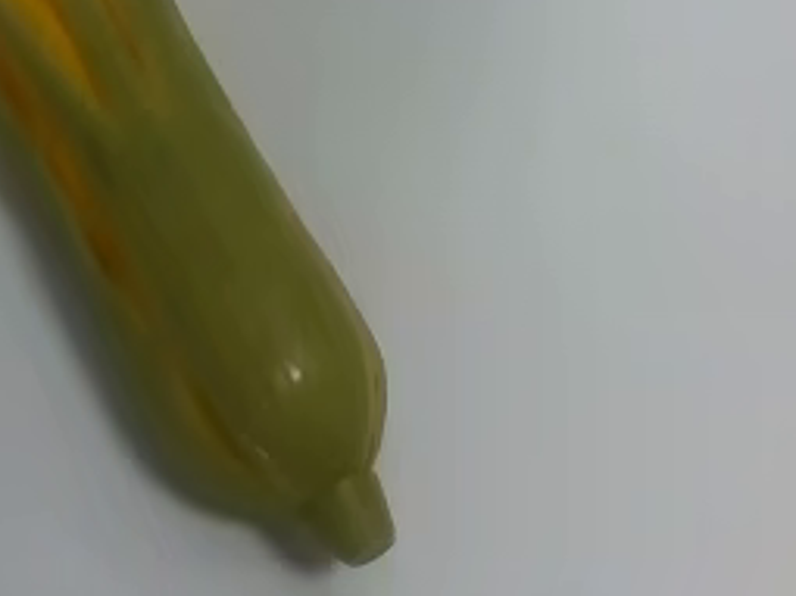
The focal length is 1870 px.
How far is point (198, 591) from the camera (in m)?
0.378
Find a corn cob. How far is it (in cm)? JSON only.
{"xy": [157, 201], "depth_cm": 38.3}
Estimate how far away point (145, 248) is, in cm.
38.2
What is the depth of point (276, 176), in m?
0.406
